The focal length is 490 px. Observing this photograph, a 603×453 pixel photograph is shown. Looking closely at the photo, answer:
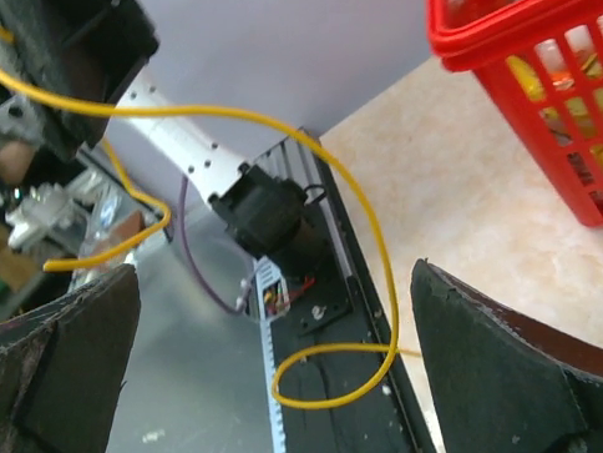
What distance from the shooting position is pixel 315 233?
0.57 metres

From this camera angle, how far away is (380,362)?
1.512 feet

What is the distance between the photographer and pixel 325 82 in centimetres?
78.2

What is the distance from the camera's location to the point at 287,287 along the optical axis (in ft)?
1.95

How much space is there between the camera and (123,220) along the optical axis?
101.6cm

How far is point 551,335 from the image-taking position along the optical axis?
0.09 meters

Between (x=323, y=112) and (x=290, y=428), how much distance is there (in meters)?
0.52

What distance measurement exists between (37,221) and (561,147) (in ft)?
4.03

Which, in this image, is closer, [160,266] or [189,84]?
[189,84]

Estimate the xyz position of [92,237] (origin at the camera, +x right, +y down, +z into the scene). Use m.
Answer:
(-0.414, 0.022, 0.957)

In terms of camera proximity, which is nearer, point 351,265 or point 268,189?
point 268,189

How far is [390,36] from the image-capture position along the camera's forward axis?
74.9cm

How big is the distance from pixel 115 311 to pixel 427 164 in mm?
516

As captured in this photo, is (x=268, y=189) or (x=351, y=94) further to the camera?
(x=351, y=94)

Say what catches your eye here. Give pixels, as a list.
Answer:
- yellow wire [389, 267]

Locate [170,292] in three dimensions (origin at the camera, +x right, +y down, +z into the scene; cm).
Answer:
(-20.5, 10.3, 76.1)

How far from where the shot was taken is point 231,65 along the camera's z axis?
74.3cm

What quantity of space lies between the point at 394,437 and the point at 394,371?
59 millimetres
